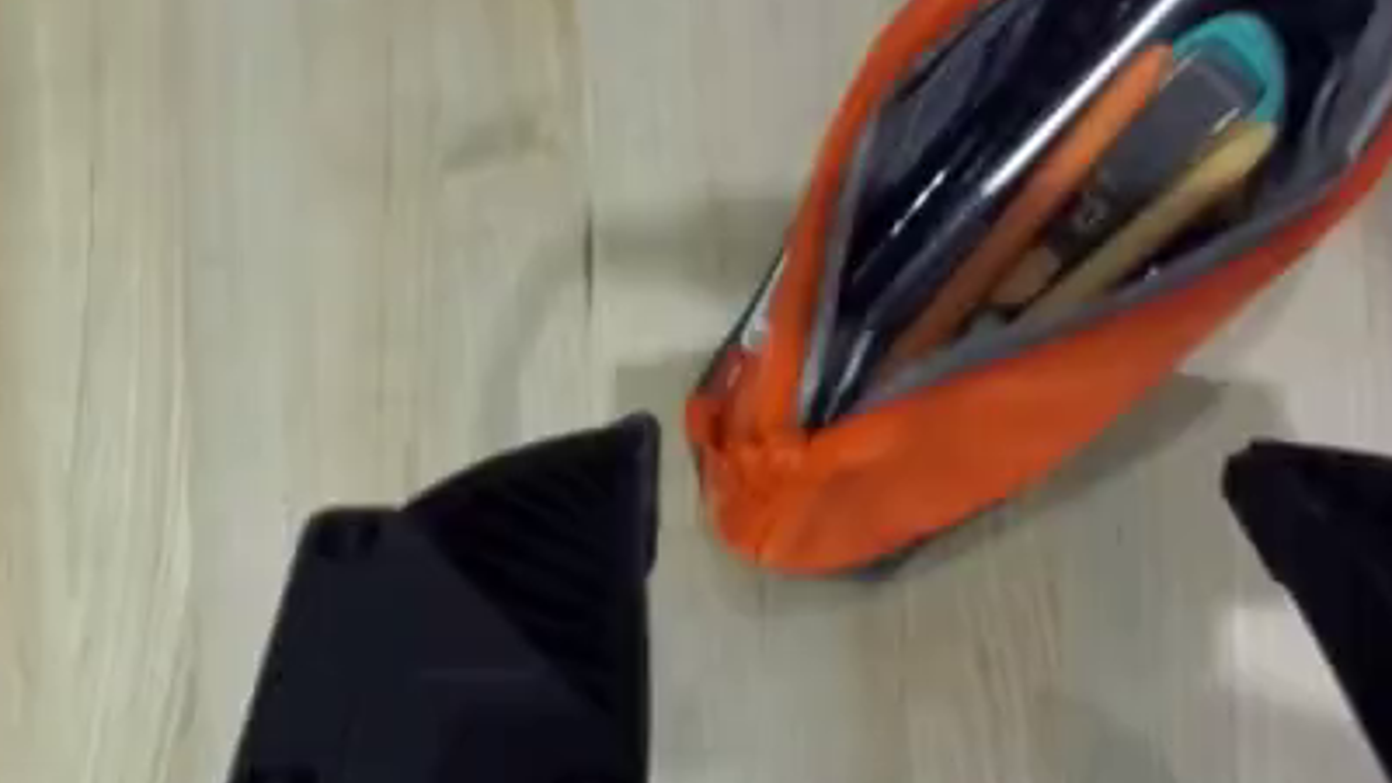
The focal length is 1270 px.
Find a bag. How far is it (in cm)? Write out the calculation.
Location: (892, 401)
Endpoints: (898, 13), (1198, 343)
Size in the image = sqrt((1198 - 898)**2 + (343 - 13)**2) = 446 px
True size ~ 9.9 cm
Distance = focal length * true size / size in the image = 1270 * 9.9 / 446 = 28.2 cm
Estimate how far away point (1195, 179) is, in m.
0.315
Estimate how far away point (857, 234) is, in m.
0.330
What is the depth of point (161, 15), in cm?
42.1
